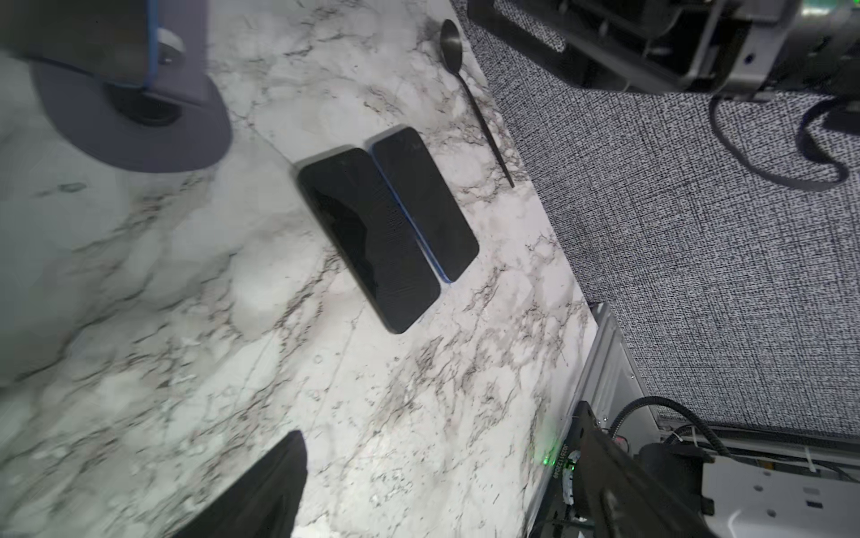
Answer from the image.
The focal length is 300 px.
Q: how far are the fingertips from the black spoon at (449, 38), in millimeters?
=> 427 millimeters.
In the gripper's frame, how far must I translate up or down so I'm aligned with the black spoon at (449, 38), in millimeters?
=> Up: 167 millimeters.
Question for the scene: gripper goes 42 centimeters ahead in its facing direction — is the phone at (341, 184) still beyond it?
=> No.
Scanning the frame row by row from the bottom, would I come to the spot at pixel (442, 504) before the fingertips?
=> Yes.
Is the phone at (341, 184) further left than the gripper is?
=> Yes.
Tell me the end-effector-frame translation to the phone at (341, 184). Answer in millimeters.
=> Left: 80 millimeters; up: 40 millimeters; forward: 191 millimeters.
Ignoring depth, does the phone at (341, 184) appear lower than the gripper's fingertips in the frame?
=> No.
